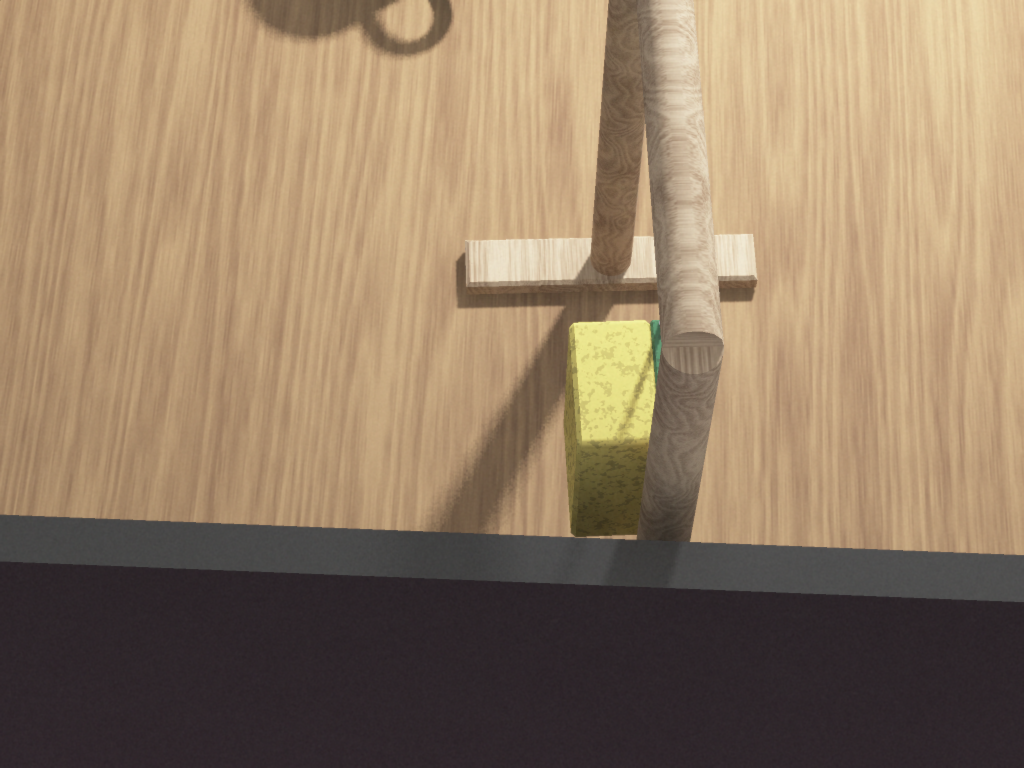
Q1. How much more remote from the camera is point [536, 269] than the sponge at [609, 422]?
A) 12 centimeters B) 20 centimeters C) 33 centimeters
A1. C

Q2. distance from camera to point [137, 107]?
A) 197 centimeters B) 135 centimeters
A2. B

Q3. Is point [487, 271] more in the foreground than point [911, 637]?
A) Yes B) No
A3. B

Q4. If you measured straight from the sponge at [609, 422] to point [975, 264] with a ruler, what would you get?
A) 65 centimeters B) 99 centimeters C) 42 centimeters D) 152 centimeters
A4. C

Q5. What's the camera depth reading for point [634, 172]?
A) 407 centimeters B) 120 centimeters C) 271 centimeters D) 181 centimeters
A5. B

